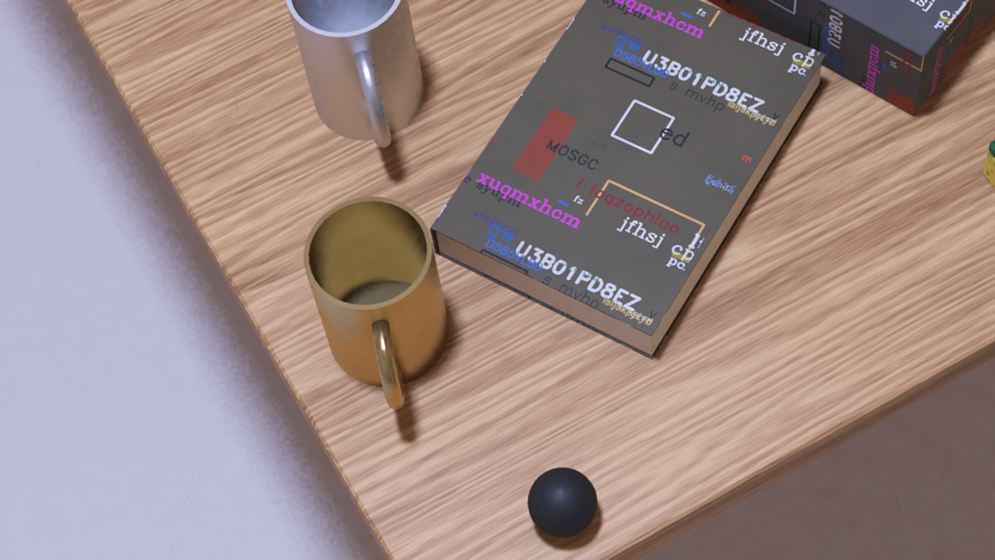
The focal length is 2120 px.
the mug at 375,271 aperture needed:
0.07 meters
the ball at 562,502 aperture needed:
0.04 meters
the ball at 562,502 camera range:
1.18 meters
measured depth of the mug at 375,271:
1.29 meters
